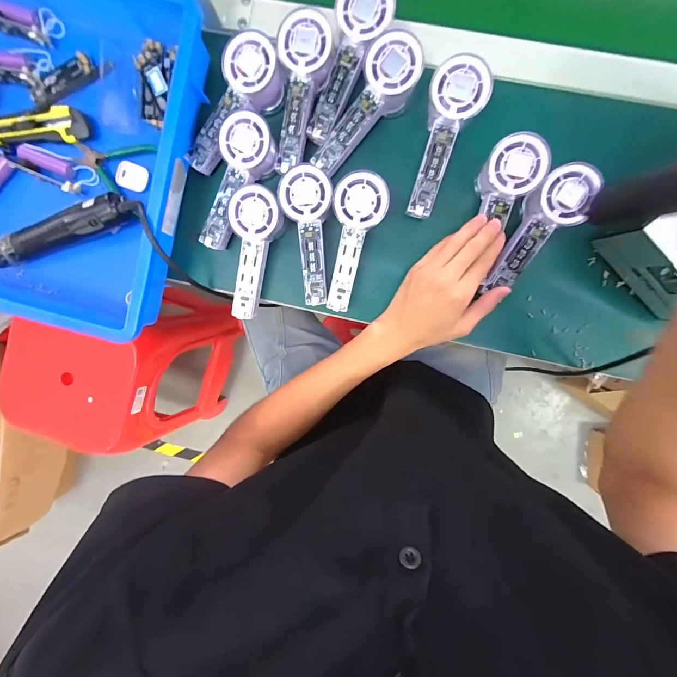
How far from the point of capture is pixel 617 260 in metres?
0.396

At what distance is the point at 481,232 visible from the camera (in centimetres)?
36.2

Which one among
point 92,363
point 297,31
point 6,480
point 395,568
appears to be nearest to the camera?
point 395,568

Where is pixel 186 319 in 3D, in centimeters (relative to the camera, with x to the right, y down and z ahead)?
(-46.6, -5.8, 101.8)

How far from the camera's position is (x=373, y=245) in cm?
45.0

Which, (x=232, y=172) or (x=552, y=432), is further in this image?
(x=552, y=432)

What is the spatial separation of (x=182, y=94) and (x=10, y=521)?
4.720 ft

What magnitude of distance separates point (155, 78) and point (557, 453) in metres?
1.388

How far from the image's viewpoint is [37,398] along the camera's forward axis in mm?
735

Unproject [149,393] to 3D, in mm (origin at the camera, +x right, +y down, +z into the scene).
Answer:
(-448, 130, 781)

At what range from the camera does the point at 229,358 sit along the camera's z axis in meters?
1.099

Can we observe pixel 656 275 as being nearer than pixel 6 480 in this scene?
Yes

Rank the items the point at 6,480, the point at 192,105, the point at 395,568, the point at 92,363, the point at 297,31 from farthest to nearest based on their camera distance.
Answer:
the point at 6,480 → the point at 92,363 → the point at 192,105 → the point at 297,31 → the point at 395,568

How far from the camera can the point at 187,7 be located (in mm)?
333

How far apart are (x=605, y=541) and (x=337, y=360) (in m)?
0.279

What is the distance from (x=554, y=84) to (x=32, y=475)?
5.282 ft

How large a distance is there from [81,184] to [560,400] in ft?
4.484

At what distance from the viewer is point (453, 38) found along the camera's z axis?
382 millimetres

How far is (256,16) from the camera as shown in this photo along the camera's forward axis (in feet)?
1.307

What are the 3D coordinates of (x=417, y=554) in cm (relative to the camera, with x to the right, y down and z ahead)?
(4.4, 12.3, 19.8)

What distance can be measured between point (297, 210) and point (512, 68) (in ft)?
0.883

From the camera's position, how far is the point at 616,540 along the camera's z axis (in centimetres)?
26.3

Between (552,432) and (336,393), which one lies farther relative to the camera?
(552,432)
